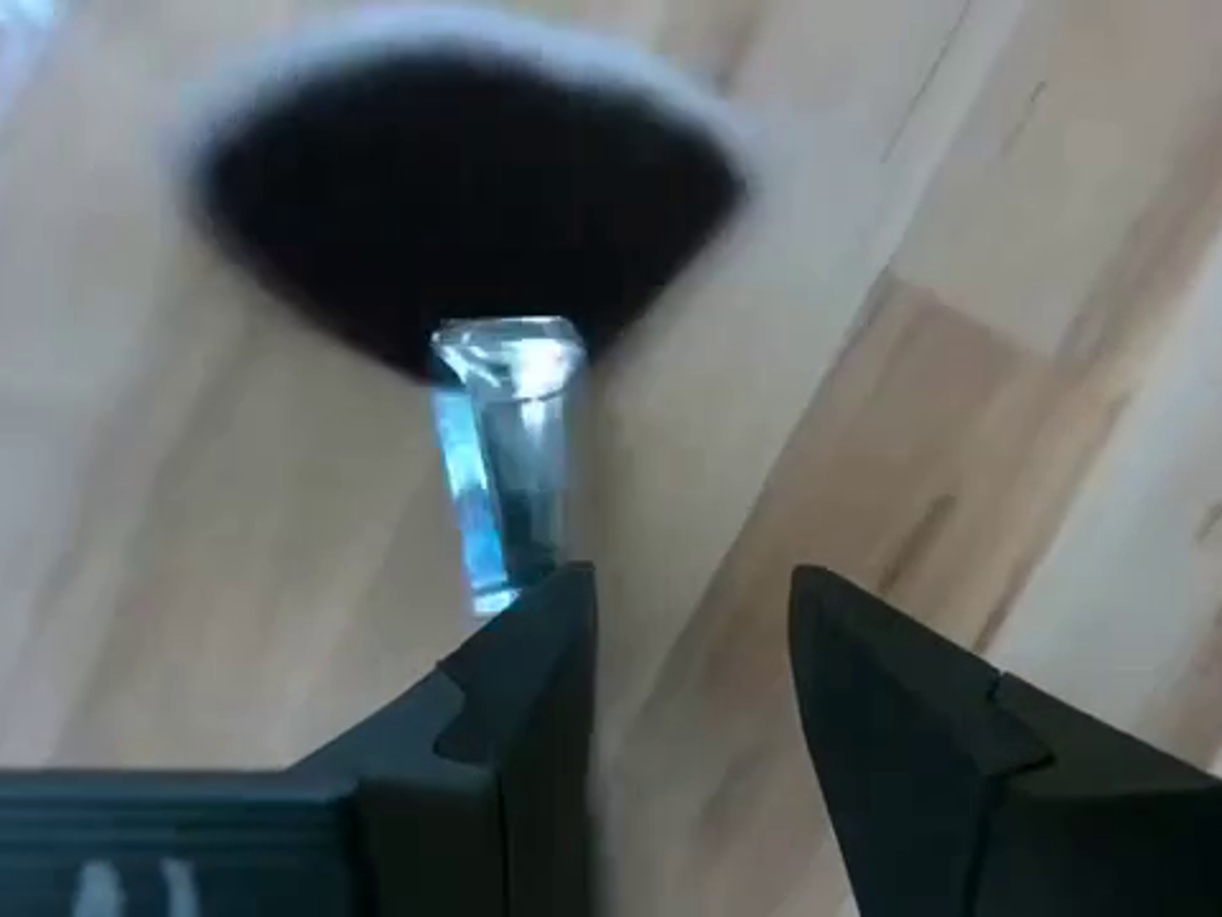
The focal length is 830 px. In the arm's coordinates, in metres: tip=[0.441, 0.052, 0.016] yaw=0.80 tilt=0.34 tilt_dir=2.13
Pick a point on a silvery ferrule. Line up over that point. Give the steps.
Silvery ferrule: pixel (502, 459)
Spot straight below the gripper: (697, 600)
Gap right in the picture ≈ -0.027 m
Gap up in the picture ≈ 0.020 m
Picture right, in the arm's axes = (cos(yaw), sin(yaw)) = (cos(0.80), sin(0.80)) = (0.697, 0.717)
Picture up, in the arm's axes = (-sin(yaw), cos(yaw)) = (-0.717, 0.697)
Move = gap right × picture right + gap up × picture up = -0.027 × (0.697, 0.717) + 0.020 × (-0.717, 0.697) = (-0.033, -0.005) m
Goal = tip + move = (0.441, 0.052) + (-0.033, -0.005) = (0.408, 0.047) m
Length of the move = √((-0.033)² + (-0.005)²) = 0.033 m
Lined up to begin with (within 0.02 m)? 0.033 ≥ 0.02, so no
